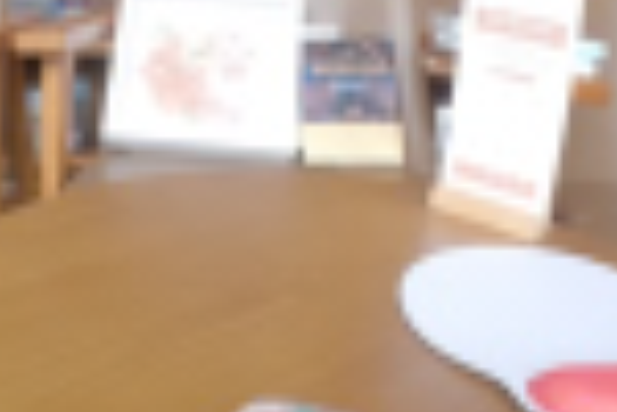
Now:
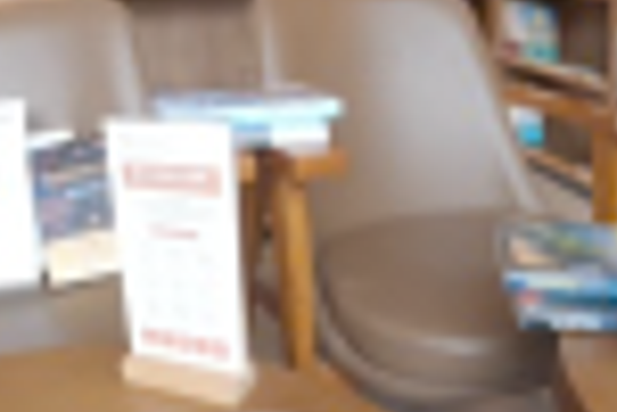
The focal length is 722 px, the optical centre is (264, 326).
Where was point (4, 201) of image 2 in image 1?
[269, 78]
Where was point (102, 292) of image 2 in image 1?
[358, 174]
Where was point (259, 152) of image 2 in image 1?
hidden
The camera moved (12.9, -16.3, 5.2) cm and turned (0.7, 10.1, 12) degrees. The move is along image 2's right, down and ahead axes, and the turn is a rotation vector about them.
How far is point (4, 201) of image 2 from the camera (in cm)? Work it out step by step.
In image 1: (269, 78)
Lens distortion: too large to triangulate
Estimated depth ≈ 101.7 cm
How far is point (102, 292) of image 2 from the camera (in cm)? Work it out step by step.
In image 1: (358, 174)
Lens distortion: small
Without the rotation = (358, 174) rotated by (-0.7, -10.1, -12) degrees = (199, 181)
Parallax in y = 181 − 292 = -111 px
Pixels from centre = 181 − 326 = -145 px
Depth = (focal length × move down − pixels from centre × move ahead) ÷ parallax = (722 × (-16.3) − (-145) × 5.2) ÷ (-111) = (-11768.6 − (-754)) ÷ (-111) = -11014.6 ÷ (-111) = 99.2 cm
